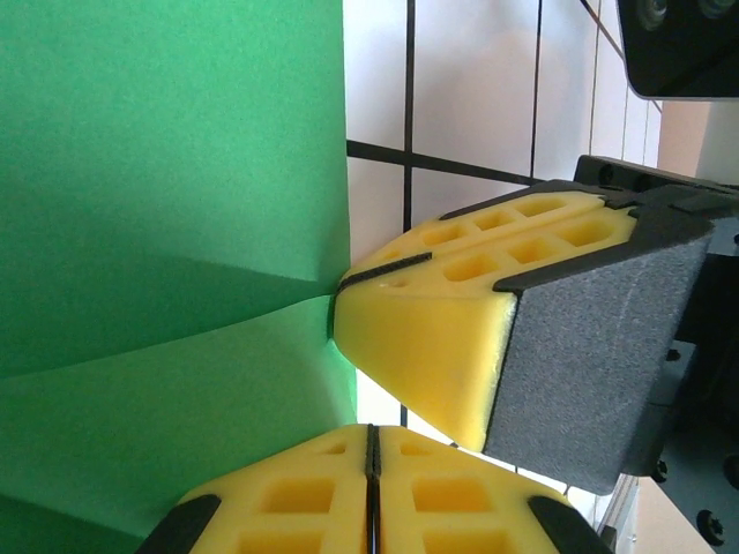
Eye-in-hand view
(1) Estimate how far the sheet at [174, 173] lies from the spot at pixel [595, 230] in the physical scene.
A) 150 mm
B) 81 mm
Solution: B
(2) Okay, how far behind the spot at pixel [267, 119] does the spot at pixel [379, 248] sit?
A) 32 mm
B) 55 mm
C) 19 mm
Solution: A
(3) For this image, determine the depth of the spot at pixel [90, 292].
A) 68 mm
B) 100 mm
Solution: A
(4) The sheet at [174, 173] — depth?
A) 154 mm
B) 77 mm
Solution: B
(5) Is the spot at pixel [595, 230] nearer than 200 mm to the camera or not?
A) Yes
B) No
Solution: A
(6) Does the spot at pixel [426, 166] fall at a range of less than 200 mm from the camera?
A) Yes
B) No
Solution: A
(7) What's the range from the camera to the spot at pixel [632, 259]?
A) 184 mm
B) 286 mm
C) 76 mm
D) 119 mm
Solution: C
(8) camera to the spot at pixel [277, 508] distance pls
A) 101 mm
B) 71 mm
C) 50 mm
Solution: B
